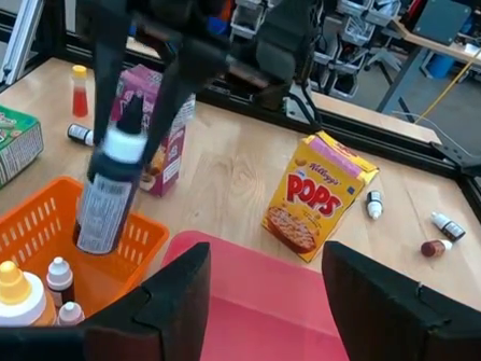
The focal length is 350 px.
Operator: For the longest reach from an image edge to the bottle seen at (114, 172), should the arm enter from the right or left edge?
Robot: Right.
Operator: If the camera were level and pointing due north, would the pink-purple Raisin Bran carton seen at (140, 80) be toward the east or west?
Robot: West.
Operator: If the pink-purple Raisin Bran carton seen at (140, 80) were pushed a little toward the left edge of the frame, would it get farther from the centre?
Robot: Yes.
